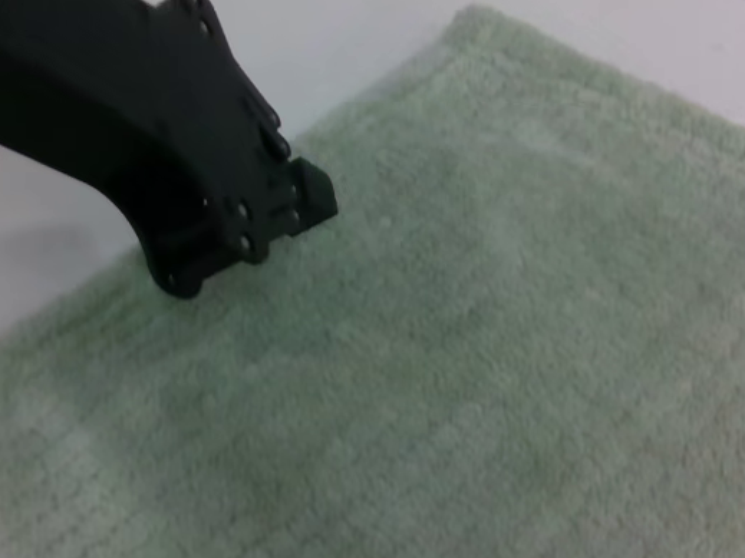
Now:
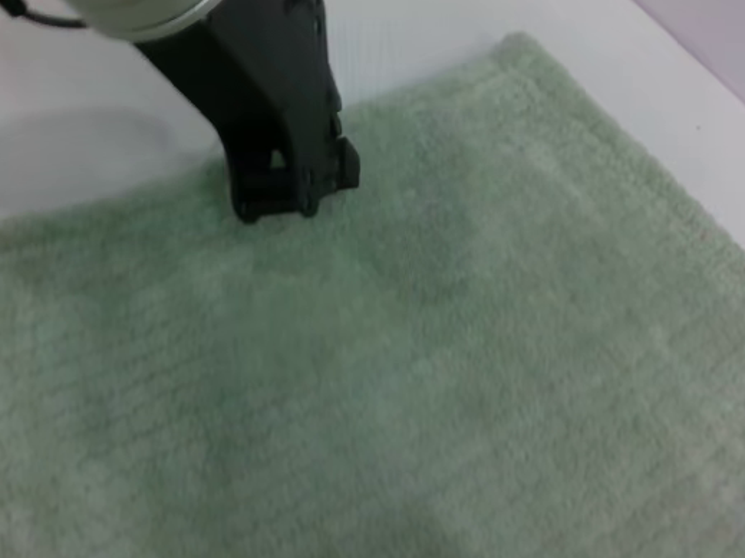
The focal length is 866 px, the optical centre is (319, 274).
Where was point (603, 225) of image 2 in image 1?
[635, 191]
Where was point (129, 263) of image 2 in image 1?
[41, 409]
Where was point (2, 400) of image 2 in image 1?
out of view
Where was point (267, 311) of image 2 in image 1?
[227, 421]
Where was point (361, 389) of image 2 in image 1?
[369, 490]
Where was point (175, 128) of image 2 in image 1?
[82, 230]
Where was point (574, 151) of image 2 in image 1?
[573, 115]
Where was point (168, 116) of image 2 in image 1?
[72, 220]
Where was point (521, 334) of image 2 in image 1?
[567, 357]
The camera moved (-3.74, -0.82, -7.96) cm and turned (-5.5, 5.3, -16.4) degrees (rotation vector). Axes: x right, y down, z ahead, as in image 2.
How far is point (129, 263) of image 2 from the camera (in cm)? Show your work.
Match in image 1: (41, 409)
Lens distortion: small
Without the rotation = (41, 409) rotated by (5.5, -5.3, 16.4) degrees = (-63, 231)
Disparity in x = -63 - 129 = -192 px
Pixels from centre = -63 - 319 = -382 px
Depth = (focal length * move right - pixels from centre * move ahead) / disparity = (866 * (-3.74) - (-382) * (-7.96)) / (-192) = (-3238.84 - 3040.72) / (-192) = -6279.56 / (-192) = 32.7 cm
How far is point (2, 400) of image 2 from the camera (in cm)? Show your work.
Match in image 1: out of view, so can't triangulate
Estimated depth: about 28.9 cm
